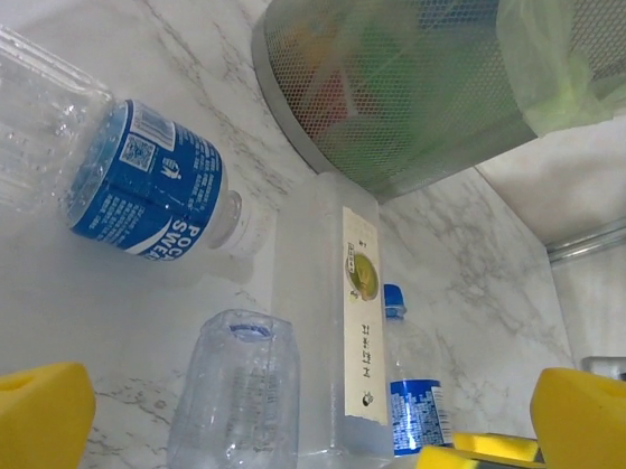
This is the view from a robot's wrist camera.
To line the Pocari Sweat bottle at (44,137) up horizontally with the barcode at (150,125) in the image, which way should it slide, left or right? Answer: right
Measuring x from the photo's centre, increasing to the left, is the barcode's horizontal error negative or positive? Answer: positive
Of the two upright gridlines in a rule-of-thirds overlay, which one, left or right, is more distant from the Pocari Sweat bottle at (44,137)? Answer: right
